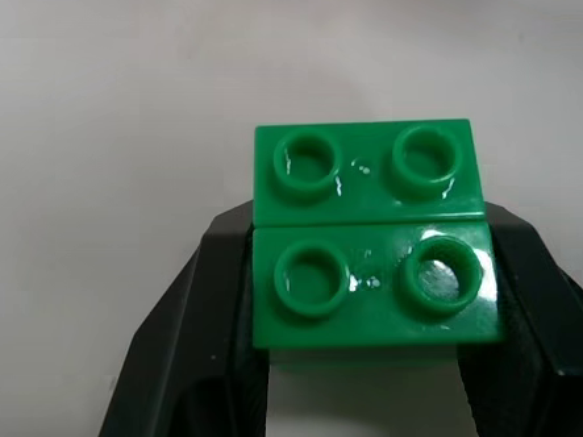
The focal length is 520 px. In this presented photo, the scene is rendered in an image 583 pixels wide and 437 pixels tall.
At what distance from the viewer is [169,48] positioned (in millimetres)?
126

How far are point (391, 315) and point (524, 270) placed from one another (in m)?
0.019

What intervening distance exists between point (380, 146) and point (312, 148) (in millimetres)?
11

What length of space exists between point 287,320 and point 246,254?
13 mm

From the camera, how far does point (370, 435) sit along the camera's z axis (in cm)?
8.3

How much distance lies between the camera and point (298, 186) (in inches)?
2.94

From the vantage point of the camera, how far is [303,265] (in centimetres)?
7.3

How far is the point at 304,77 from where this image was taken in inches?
4.83

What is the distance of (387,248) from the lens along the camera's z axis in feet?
0.239

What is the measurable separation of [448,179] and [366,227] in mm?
14

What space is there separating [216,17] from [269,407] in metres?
0.095

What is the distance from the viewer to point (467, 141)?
7.9 cm

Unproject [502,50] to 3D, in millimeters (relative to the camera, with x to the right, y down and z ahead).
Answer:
(53, -42, 126)

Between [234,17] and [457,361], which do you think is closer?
[457,361]

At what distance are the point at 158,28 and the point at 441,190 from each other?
0.291ft

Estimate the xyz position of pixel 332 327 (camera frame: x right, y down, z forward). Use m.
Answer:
(0.005, 0.014, 0.069)

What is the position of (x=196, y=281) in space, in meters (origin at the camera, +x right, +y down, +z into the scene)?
(-0.013, 0.008, 0.071)

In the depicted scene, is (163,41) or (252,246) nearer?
(252,246)

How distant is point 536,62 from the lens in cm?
12.5

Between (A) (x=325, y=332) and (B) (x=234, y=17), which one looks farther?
(B) (x=234, y=17)

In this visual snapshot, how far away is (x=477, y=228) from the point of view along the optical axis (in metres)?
0.074
